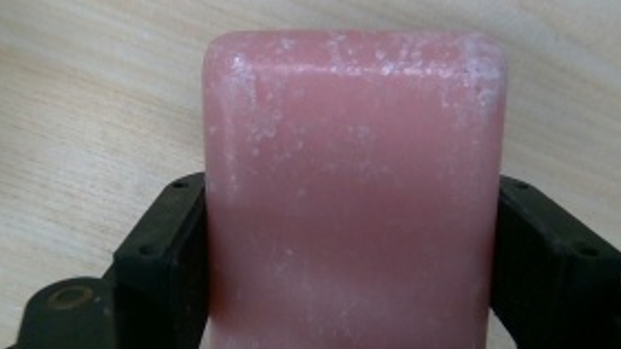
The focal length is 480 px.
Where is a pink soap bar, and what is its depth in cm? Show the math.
Position in the image: (354, 115)
Edge pixels: (211, 234), (491, 234)
Apparent size = 491 − 211 = 280 px
True size ≈ 4.9 cm
Distance from the camera = focal length × true size ÷ apparent size = 480 × 4.9 ÷ 280 = 8.4 cm
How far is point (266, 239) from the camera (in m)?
0.08
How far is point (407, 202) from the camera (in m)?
0.08
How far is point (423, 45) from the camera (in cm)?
7.6
